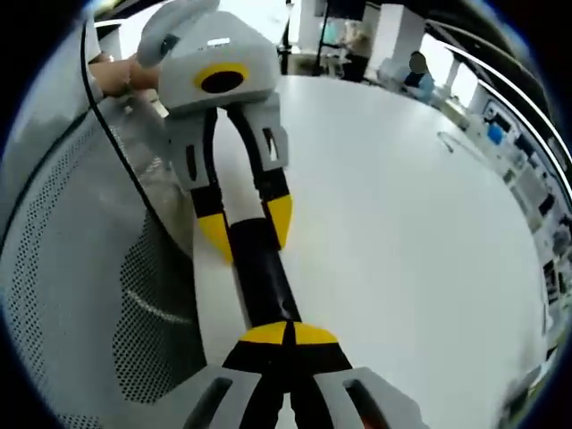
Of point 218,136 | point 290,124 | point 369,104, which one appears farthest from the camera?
point 369,104

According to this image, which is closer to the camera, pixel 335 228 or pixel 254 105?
pixel 254 105

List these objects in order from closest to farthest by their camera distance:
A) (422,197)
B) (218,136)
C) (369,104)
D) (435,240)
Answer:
(435,240), (422,197), (218,136), (369,104)

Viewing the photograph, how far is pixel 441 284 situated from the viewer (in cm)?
16.1

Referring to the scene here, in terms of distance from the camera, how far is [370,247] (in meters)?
0.183

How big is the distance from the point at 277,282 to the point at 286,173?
5.47 inches

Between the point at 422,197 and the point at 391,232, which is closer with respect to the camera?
the point at 391,232

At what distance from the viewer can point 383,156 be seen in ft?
0.900

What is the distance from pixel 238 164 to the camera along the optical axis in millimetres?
234

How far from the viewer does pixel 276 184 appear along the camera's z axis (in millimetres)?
145

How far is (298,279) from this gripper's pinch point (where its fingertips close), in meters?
0.036

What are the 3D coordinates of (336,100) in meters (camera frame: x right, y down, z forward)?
(0.131, -0.336, 0.402)

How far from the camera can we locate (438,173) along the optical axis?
277mm

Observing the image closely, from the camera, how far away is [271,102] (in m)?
0.122

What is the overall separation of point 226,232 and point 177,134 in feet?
0.288

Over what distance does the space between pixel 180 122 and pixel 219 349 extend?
0.585 ft

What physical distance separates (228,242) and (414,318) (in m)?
0.193

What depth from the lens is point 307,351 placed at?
0.069 meters

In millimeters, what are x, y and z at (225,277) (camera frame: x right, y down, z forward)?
(-54, 43, 157)

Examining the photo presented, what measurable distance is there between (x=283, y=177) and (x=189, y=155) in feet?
0.247

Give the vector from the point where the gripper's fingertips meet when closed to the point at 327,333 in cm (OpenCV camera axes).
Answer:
(1.0, 0.0, -4.1)

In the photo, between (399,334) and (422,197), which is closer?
(399,334)

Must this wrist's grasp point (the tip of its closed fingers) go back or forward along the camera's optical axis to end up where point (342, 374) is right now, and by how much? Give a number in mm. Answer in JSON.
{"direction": "back", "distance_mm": 79}

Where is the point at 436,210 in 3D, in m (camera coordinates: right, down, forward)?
(0.230, -0.027, 0.222)

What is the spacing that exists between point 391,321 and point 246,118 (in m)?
0.215

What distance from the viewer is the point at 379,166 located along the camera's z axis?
25.7 cm

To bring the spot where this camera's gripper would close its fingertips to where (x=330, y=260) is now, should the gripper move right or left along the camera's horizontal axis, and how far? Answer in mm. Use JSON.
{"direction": "right", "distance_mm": 30}
